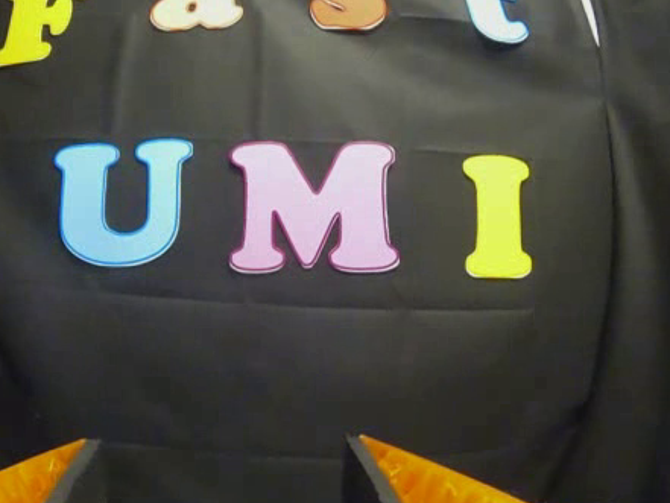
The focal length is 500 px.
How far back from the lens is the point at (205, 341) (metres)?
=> 0.925 meters
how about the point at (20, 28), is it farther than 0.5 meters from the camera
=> yep
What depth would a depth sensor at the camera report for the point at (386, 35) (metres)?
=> 1.174 meters
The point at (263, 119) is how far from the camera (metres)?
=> 1.066 meters
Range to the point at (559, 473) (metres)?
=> 1.014 meters
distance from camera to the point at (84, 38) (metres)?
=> 1.119 meters
